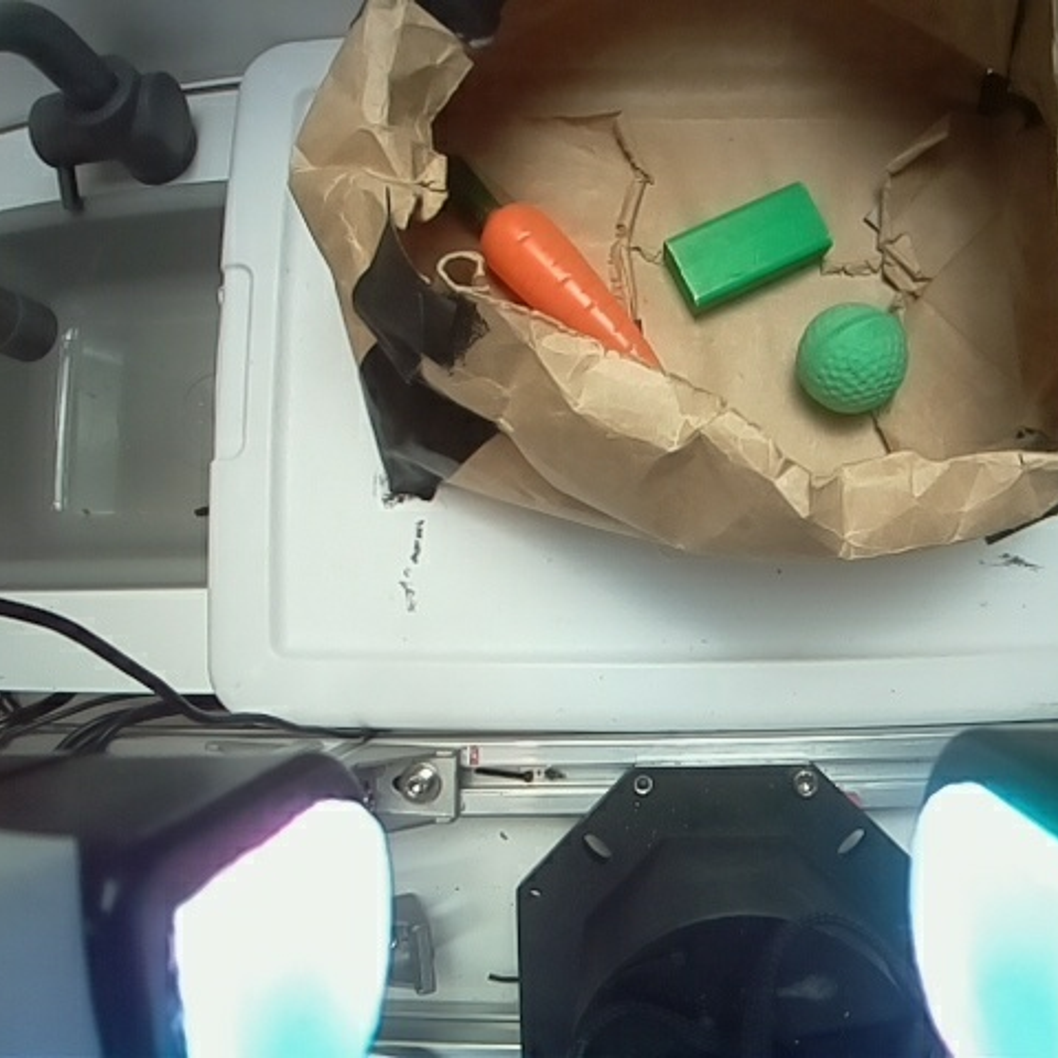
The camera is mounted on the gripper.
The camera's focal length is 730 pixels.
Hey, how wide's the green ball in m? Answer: 0.039 meters
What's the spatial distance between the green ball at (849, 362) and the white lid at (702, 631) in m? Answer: 0.113 meters
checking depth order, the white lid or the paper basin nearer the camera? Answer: the paper basin
